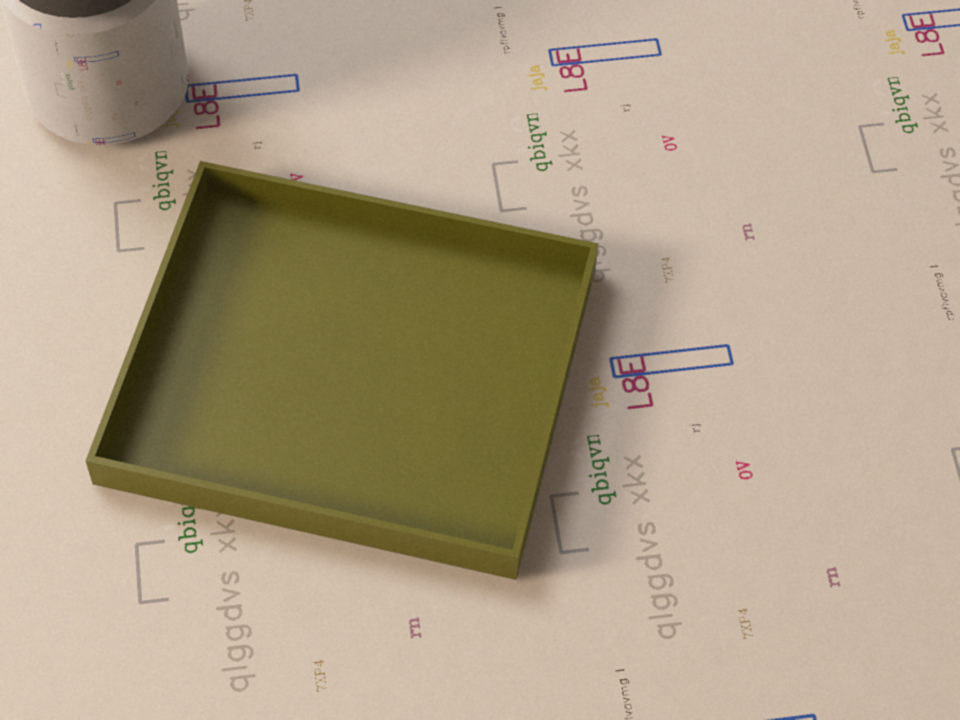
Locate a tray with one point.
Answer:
(349, 369)

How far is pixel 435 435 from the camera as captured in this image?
880mm

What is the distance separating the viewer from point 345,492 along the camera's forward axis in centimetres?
86.6

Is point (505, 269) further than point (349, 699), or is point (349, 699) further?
point (505, 269)

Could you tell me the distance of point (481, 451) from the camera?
2.876 ft

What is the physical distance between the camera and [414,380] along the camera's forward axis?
35.18 inches

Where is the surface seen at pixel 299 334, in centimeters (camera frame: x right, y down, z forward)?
(-7.7, -1.1, 90.4)

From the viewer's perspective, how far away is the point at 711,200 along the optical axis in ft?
3.108

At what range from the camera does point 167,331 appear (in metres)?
0.904

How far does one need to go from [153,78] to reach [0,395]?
0.506 feet

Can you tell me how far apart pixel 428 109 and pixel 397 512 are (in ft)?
0.681

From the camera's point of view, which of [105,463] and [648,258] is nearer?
[105,463]

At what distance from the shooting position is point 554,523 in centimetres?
86.4

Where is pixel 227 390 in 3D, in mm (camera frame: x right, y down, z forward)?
(-106, 13, 890)

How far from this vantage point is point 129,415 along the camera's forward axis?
0.883 metres

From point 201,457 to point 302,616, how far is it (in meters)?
0.082

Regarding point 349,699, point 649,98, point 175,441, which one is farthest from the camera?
point 649,98
